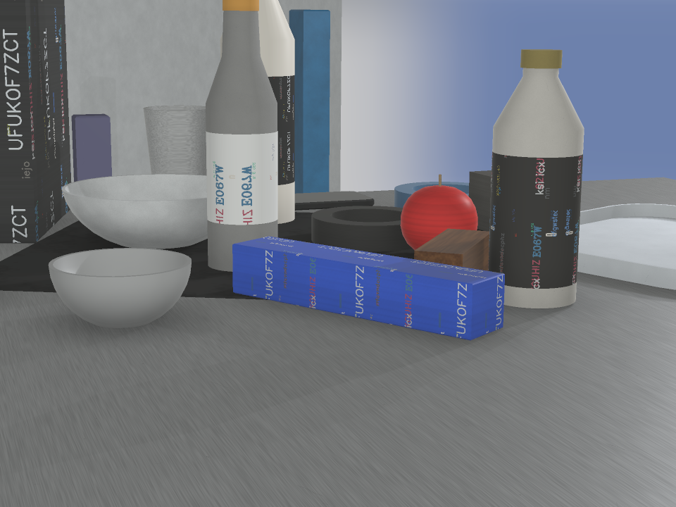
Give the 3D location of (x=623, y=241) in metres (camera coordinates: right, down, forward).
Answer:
(0.270, -0.011, 1.113)

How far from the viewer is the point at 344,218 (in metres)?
1.154

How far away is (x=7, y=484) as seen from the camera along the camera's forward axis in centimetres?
54.6

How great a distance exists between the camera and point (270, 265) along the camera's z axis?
0.884 m

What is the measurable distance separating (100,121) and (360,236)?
174.8 cm

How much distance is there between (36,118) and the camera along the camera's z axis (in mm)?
1113

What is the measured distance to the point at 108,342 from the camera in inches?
30.72

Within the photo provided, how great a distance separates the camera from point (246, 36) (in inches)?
37.90

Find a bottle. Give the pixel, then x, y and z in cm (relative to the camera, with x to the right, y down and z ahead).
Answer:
(240, 140), at (-8.0, -9.2, 96.4)

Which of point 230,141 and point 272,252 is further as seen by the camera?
point 230,141

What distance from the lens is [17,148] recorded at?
3.581 ft

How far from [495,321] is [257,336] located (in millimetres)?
163

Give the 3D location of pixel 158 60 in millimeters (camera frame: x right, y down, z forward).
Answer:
(-732, -790, 4817)

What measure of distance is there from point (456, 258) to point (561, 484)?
31.3 centimetres

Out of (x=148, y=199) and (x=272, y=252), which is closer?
(x=272, y=252)

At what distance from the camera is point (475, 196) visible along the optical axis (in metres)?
1.191

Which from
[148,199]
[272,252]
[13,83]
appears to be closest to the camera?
[272,252]

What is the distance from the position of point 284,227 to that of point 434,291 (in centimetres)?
41.5
